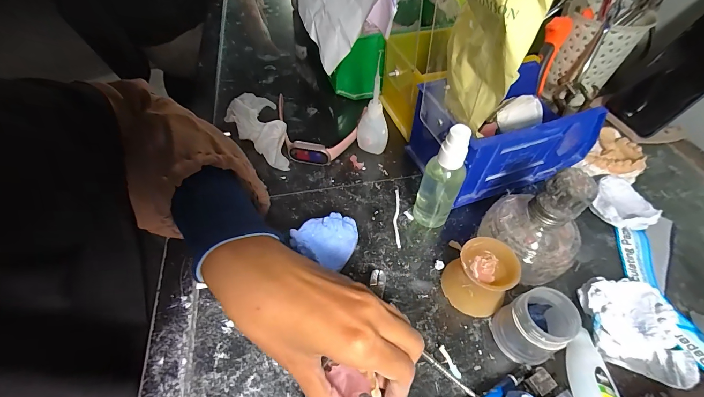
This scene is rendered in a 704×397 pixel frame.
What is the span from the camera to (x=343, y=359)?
17.0 centimetres

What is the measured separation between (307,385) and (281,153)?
0.787ft

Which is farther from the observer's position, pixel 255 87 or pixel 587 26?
pixel 255 87

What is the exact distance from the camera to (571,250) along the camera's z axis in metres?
0.256

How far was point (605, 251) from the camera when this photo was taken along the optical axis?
1.019 ft

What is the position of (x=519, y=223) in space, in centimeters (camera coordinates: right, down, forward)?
(13.8, 2.1, 26.4)

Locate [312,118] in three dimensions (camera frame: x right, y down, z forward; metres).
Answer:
(-0.053, -0.108, 0.432)

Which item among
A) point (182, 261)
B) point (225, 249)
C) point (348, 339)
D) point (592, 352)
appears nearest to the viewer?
point (348, 339)

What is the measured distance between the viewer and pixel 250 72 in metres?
0.500

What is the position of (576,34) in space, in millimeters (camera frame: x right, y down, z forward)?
(276, -202, 394)

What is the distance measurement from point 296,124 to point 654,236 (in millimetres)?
405

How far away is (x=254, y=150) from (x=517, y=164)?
0.292 m

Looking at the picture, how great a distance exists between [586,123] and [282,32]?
564mm

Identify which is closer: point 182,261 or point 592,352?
point 592,352

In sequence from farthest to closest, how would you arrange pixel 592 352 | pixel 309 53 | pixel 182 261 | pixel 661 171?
pixel 309 53, pixel 661 171, pixel 182 261, pixel 592 352

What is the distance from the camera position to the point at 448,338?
0.832 feet

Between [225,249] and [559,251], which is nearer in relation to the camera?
[225,249]

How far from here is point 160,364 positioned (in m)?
0.240

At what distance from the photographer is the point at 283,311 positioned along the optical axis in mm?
176

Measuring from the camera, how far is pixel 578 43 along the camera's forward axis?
397 mm

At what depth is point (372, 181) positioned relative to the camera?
0.361 m

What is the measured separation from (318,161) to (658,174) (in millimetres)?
394

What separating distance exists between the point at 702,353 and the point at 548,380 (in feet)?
0.407
